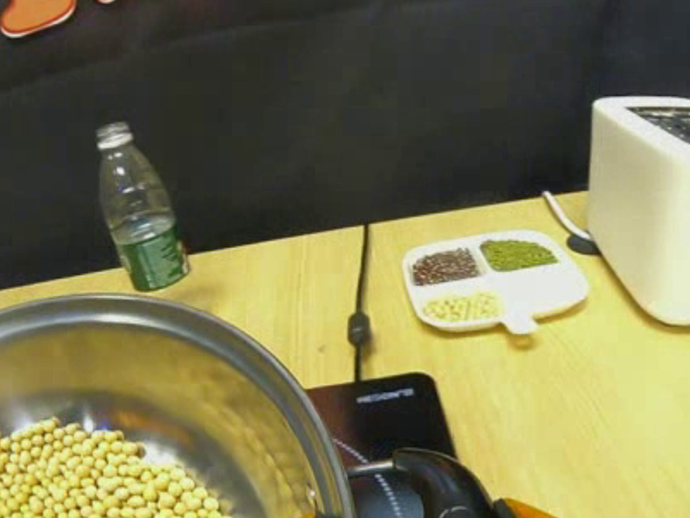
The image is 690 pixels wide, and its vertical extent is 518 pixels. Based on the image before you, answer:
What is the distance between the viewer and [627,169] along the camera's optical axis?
382mm

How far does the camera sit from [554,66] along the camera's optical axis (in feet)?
2.009

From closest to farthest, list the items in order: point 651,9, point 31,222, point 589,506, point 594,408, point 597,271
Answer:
point 589,506
point 594,408
point 597,271
point 651,9
point 31,222

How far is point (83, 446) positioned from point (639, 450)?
0.300m

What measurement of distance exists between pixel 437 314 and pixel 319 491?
1.021ft

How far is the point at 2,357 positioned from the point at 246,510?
14.7 centimetres

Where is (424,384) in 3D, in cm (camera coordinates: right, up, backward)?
(4.5, -8.3, -30.9)

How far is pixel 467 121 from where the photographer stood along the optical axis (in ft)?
2.135

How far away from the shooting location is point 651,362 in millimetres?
337

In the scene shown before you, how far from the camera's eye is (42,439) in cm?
22.3

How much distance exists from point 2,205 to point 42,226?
0.075 meters

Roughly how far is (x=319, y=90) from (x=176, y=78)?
0.177 meters

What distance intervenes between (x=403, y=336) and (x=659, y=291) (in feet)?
0.670

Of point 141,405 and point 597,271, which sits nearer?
point 141,405

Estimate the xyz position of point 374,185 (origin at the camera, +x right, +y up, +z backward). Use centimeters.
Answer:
(3.6, 10.6, -69.2)

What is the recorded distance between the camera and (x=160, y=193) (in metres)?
0.464

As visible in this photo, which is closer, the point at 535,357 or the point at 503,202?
the point at 535,357

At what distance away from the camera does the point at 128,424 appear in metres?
0.226

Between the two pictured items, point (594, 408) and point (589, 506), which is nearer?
point (589, 506)

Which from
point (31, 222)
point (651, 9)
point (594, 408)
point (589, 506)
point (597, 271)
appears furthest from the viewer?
point (31, 222)

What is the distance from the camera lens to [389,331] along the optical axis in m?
0.446

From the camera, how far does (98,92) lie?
619 millimetres

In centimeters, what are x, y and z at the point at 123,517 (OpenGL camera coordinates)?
(-9.5, -11.9, -19.1)
